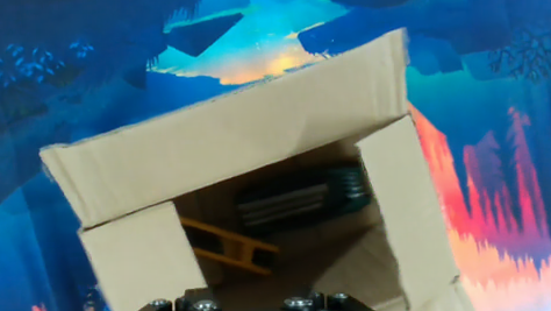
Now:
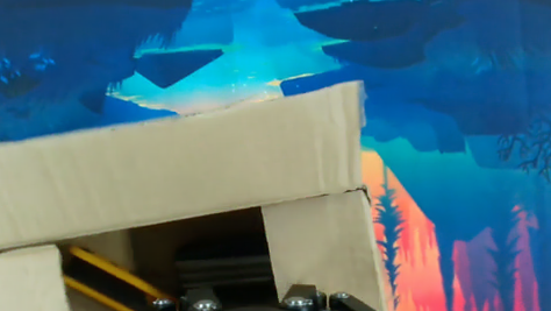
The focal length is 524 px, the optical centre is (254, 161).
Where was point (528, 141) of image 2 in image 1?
[513, 51]
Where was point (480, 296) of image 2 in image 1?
[491, 188]
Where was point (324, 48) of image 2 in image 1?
out of view
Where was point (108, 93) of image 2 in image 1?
[148, 69]
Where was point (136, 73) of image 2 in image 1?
[169, 47]
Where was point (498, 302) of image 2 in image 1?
[505, 191]
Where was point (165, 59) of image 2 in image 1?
[192, 30]
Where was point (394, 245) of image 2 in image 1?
hidden
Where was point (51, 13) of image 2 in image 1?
[81, 3]
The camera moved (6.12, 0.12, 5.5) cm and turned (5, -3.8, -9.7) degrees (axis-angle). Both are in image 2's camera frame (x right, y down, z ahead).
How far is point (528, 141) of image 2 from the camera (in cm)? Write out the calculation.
Same point in image 1: (513, 51)
Lens distortion: small
With the camera's turn undone = (513, 51) rotated by (-5, 3.8, 9.7) degrees = (566, 144)
Shift in x = 566 - 528 = 38 px
Pixels from centre = 566 - 254 = 312 px
Depth = (focal length · move right - pixels from centre · move ahead) / shift = (524 · 6.12 - 312 · 5.5) / 38 = (3206.88 - 1716) / 38 = 1490.88 / 38 = 39.2 cm
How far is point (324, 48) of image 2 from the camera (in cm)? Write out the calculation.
Same point in image 1: out of view, so can't triangulate
Estimated depth ≈ 40.1 cm
